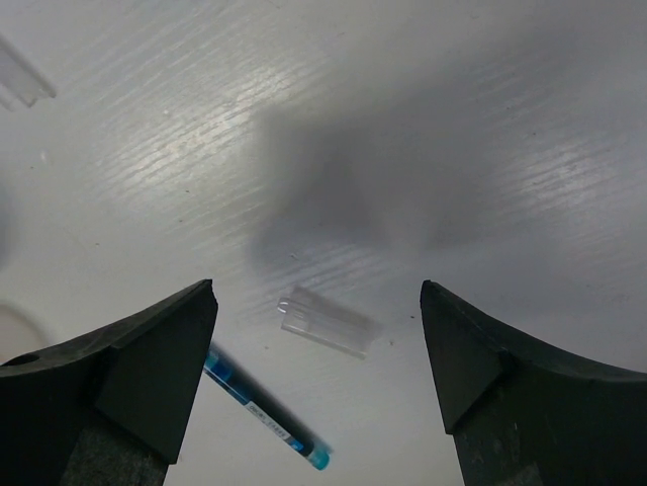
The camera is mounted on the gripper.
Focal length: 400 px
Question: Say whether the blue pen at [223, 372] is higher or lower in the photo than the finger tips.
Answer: The blue pen at [223, 372] is lower in the photo.

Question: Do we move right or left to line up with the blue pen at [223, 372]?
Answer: Left for the blue pen.

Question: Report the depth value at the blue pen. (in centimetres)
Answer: It's 19.2 cm away.

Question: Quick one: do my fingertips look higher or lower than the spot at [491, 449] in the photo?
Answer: In the photo, the fingertips appear higher than the spot at [491, 449].

